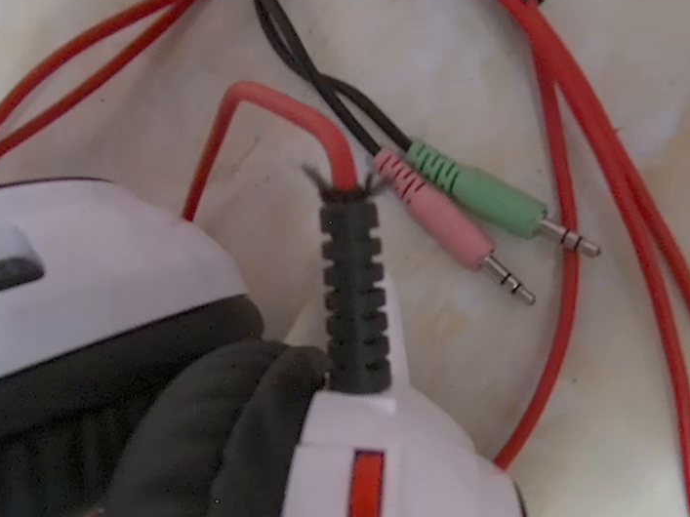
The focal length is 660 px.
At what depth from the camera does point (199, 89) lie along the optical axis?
7.27 inches

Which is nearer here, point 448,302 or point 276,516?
point 276,516

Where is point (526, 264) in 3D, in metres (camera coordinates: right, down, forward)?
(0.042, 0.002, 0.150)

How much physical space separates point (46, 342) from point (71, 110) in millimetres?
119

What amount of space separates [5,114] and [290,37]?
0.304 feet

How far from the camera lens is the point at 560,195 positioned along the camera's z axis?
0.478 feet

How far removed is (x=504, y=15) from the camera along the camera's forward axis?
0.154 m

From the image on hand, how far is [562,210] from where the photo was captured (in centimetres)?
14.6

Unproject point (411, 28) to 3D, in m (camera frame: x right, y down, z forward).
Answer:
(0.016, -0.050, 0.162)

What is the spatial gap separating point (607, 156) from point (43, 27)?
0.162 meters

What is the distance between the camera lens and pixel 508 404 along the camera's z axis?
151 millimetres

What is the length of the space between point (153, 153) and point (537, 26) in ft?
0.349

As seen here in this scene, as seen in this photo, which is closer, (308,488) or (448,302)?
(308,488)

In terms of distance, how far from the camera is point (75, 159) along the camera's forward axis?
200 millimetres

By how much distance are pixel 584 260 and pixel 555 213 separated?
12mm

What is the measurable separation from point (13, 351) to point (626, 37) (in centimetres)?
13.1

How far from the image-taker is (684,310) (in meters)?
0.137

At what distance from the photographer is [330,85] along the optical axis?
0.545 ft

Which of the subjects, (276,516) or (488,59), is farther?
(488,59)

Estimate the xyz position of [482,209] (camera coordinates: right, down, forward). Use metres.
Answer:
(0.031, -0.010, 0.148)

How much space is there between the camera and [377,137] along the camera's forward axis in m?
0.164
